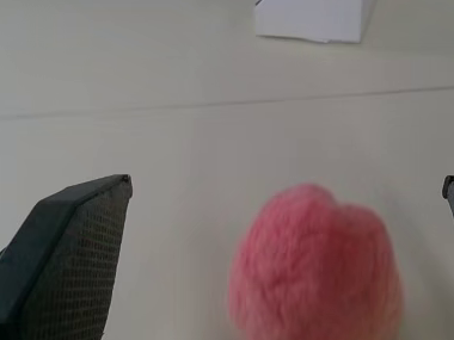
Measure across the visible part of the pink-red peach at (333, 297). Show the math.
Actual span: about 5.6 cm
Opposite edges: (236, 253), (397, 327)
Span in pixels = sqrt((397 - 236)^2 + (327 - 253)^2) = 177 px
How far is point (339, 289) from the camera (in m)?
0.134
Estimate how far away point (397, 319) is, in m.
0.154
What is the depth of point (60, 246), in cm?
6.7
